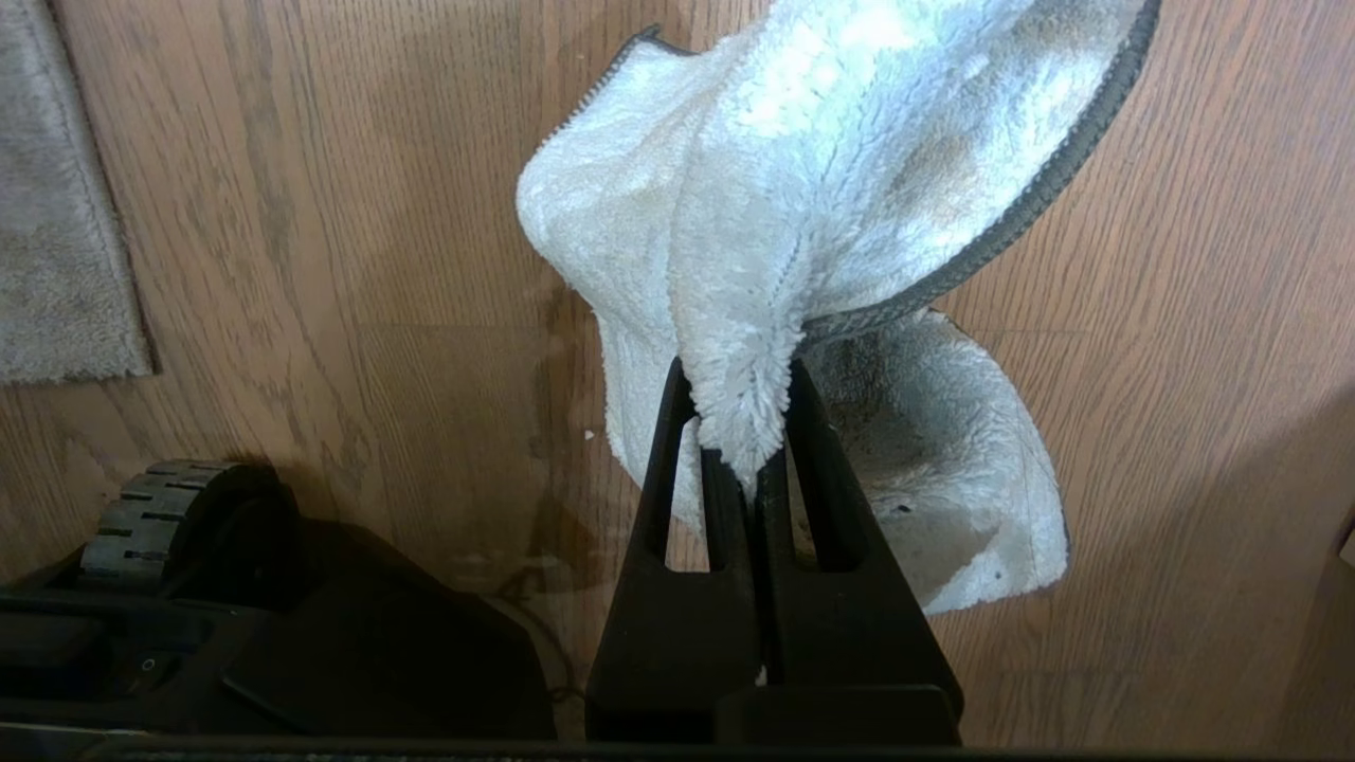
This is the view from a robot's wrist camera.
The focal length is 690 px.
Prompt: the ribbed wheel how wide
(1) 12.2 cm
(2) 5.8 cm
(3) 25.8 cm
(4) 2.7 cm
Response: 2

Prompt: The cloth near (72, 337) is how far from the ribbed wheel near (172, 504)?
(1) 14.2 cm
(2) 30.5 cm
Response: 1

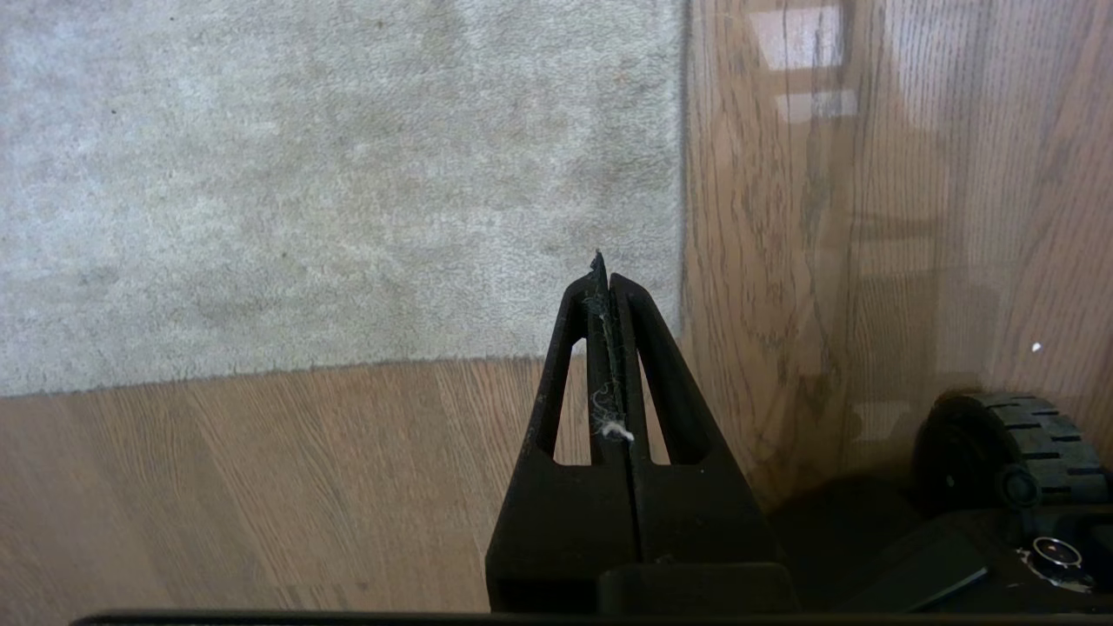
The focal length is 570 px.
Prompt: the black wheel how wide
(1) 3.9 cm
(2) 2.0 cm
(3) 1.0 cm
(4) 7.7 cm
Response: 4

